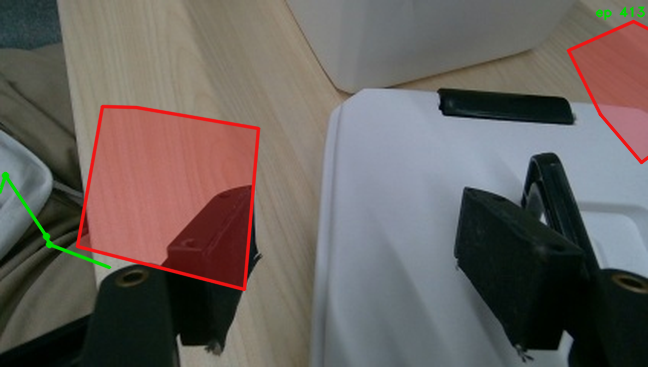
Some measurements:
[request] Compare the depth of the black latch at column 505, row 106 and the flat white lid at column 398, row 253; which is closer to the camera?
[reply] The flat white lid.
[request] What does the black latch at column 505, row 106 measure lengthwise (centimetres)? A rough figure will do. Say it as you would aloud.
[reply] Seven centimetres.
